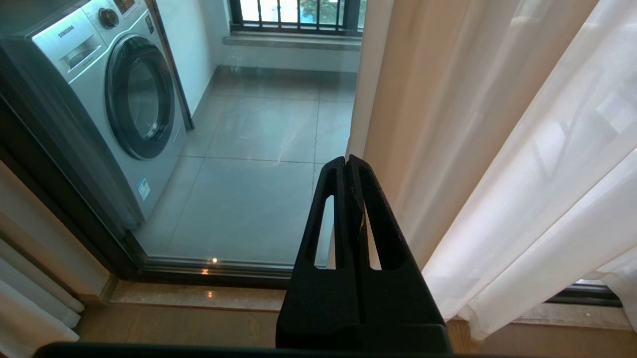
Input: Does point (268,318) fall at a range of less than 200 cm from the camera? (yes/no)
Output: Yes.
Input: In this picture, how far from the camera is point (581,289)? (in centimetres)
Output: 125.5 cm.
